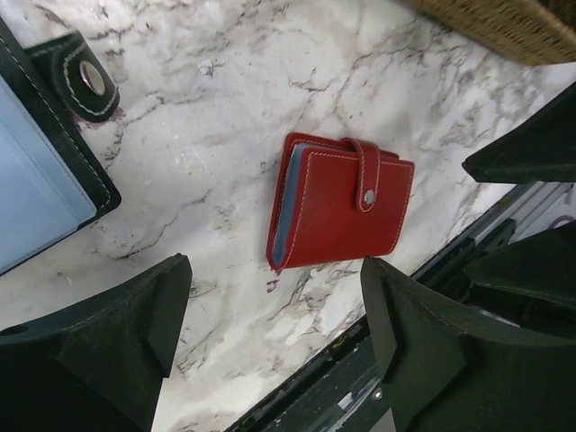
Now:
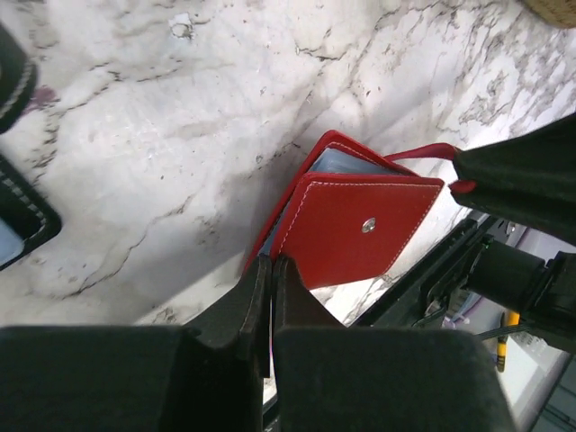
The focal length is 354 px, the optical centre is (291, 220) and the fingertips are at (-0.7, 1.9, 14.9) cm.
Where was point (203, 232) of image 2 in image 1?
[219, 220]
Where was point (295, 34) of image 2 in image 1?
[288, 72]
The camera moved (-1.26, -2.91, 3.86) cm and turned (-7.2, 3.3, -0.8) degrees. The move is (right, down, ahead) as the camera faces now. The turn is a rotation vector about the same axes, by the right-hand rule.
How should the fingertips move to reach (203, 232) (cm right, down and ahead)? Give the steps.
Match in image 1: (219, 220)
Lens distortion: small
Without the rotation = (219, 220) rotated by (7.2, -3.3, 0.8) degrees = (197, 174)
Shift in y = 174 - 232 = -58 px
Pixels from centre = 174 - 220 = -46 px
Depth = (focal length · move down - pixels from centre · move ahead) / shift = (354 · (-2.91) - (-46) · 3.86) / (-58) = (-1030.14 - (-177.56)) / (-58) = -852.58 / (-58) = 14.7 cm
Right of the camera = (x - centre x) · depth / focal length = (203 - 291) · 14.7 / 354 = -3.7 cm
Down from the camera = (y - centre y) · depth / focal length = (232 - 220) · 14.7 / 354 = 0.5 cm
From the fingertips = (right, down, depth) - fingertips = (-3.7, 0.5, 14.7) - (-0.7, 1.9, 14.9) = (-3.0, -1.4, -0.2) cm
Between the fingers? maybe
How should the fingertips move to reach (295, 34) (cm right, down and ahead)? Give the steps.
Match in image 1: (288, 72)
Lens distortion: small
Without the rotation = (288, 72) rotated by (7.2, -3.3, 0.8) degrees = (269, 16)
Shift in x = 269 - 295 = -26 px
Pixels from centre = 269 - 291 = -22 px
Depth = (focal length · move right - pixels from centre · move ahead) / shift = (354 · (-1.26) - (-22) · 3.86) / (-26) = (-446.04 - (-84.92)) / (-26) = -361.12 / (-26) = 13.9 cm
Right of the camera = (x - centre x) · depth / focal length = (295 - 291) · 13.9 / 354 = 0.2 cm
Down from the camera = (y - centre y) · depth / focal length = (34 - 220) · 13.9 / 354 = -7.3 cm
From the fingertips = (right, down, depth) - fingertips = (0.2, -7.3, 13.9) - (-0.7, 1.9, 14.9) = (0.9, -9.2, -1.0) cm
Between the fingers? no
